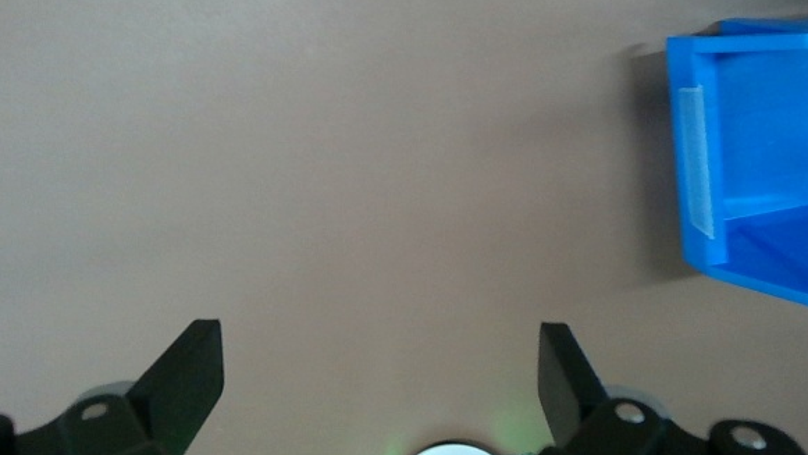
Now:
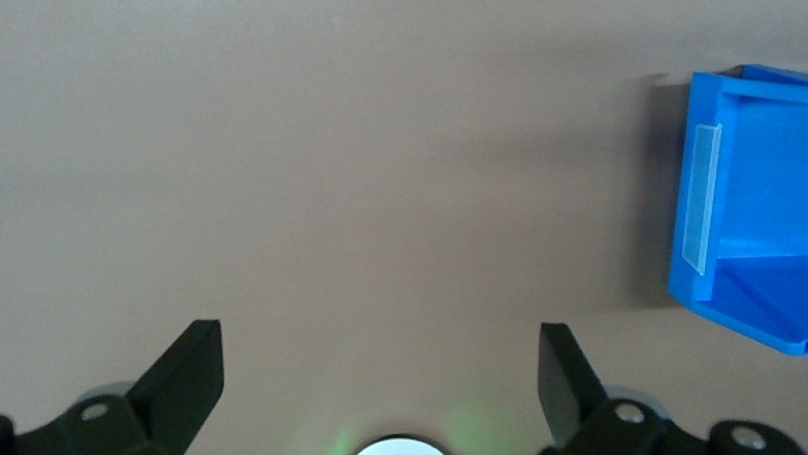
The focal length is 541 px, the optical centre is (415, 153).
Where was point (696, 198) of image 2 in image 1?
[692, 162]
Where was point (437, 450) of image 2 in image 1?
[485, 451]
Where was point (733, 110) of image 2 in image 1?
[711, 69]
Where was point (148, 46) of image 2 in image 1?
[141, 105]
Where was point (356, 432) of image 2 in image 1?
[404, 442]
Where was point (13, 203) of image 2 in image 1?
[45, 271]
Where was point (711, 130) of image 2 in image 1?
[692, 92]
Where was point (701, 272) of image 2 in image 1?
[711, 235]
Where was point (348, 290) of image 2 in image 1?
[369, 306]
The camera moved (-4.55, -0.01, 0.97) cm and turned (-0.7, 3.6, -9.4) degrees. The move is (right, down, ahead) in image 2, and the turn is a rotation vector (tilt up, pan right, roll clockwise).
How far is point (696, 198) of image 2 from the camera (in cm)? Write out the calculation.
Same point in image 1: (692, 162)
Lens distortion: small
Without the rotation = (692, 162) rotated by (0.7, -3.6, 9.4) degrees = (646, 196)
Parallax in x = 646 - 696 = -50 px
Pixels from centre = 646 - 415 = 231 px
Depth = (focal length * move right - pixels from centre * move ahead) / parallax = (541 * (-4.55) - 231 * 0.97) / (-50) = (-2461.55 - 224.07) / (-50) = -2685.62 / (-50) = 53.7 cm
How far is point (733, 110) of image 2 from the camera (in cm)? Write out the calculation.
Same point in image 1: (711, 69)
Lens distortion: small
Without the rotation = (711, 69) rotated by (0.7, -3.6, 9.4) degrees = (679, 110)
Parallax in x = 679 - 733 = -54 px
Pixels from centre = 679 - 415 = 264 px
Depth = (focal length * move right - pixels from centre * move ahead) / parallax = (541 * (-4.55) - 264 * 0.97) / (-54) = (-2461.55 - 256.08) / (-54) = -2717.63 / (-54) = 50.3 cm
